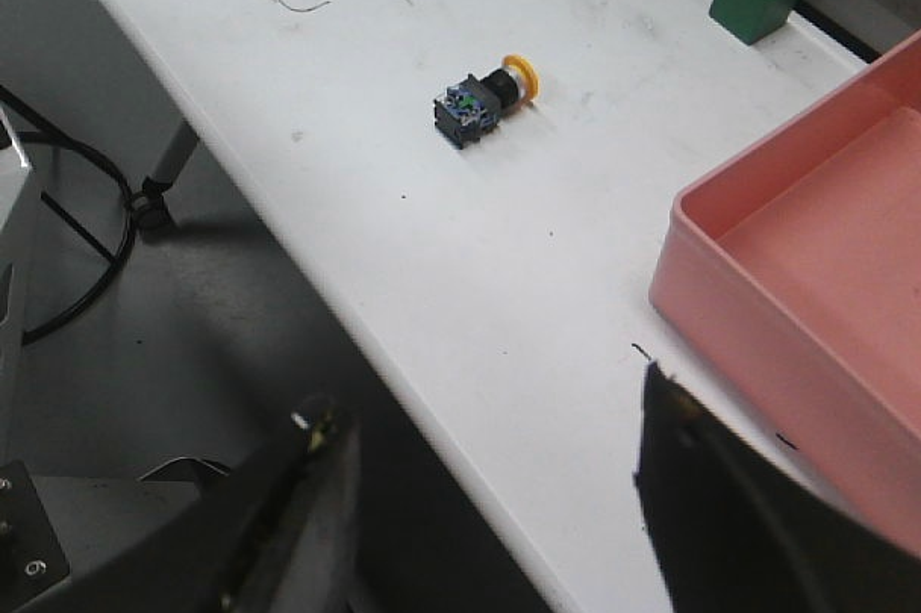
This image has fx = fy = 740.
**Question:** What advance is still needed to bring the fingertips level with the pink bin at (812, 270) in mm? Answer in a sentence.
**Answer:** The approach-axis offset between the TCP and the pink bin at (812, 270) is 366 mm.

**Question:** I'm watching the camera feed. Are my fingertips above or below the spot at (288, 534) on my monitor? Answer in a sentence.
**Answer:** The fingertips appear above the spot at (288, 534) in the shot.

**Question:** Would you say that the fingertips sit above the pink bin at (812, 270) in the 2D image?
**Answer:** No.

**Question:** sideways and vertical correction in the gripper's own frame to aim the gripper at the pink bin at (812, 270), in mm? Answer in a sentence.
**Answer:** To line the gripper up with the pink bin at (812, 270) in its own frame, it should move 216 mm to the right and 123 mm down.

